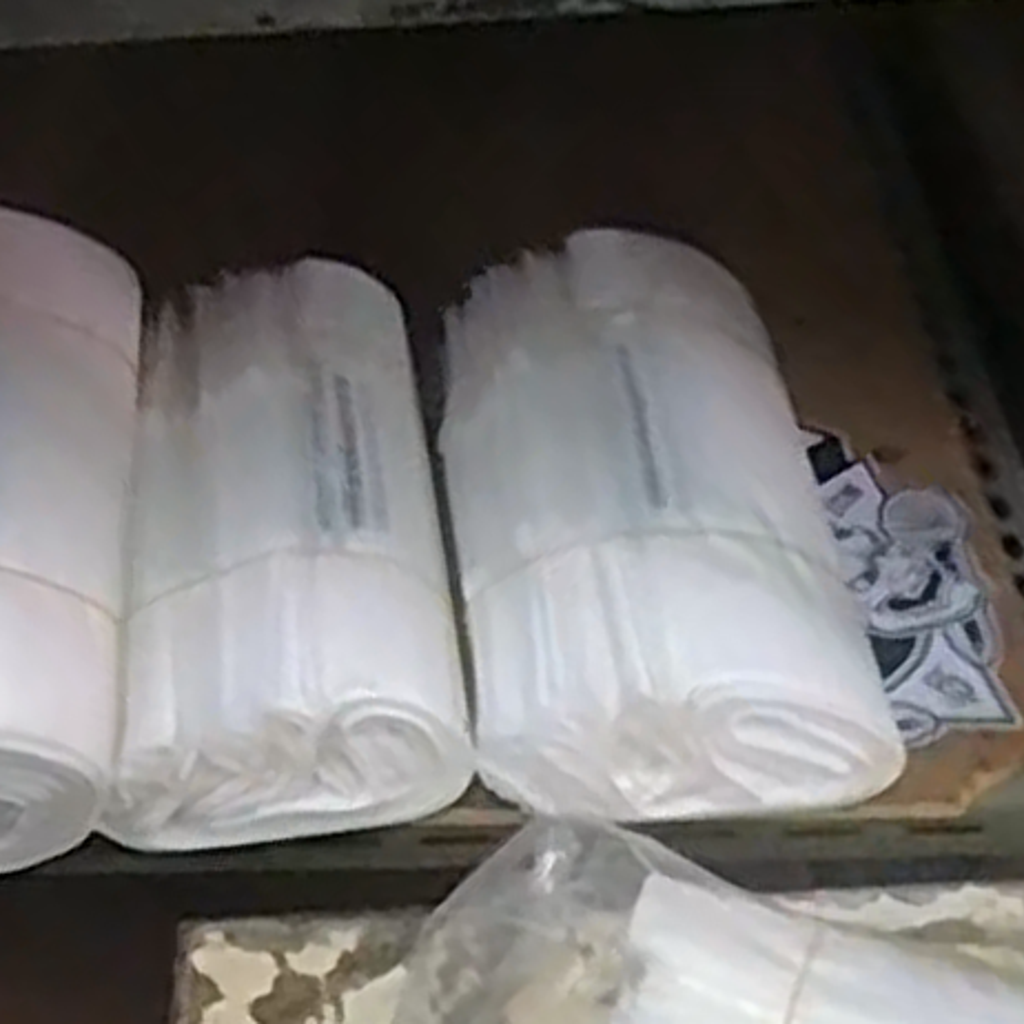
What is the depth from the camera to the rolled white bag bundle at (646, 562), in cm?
67.7
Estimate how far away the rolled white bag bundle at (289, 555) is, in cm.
68.2
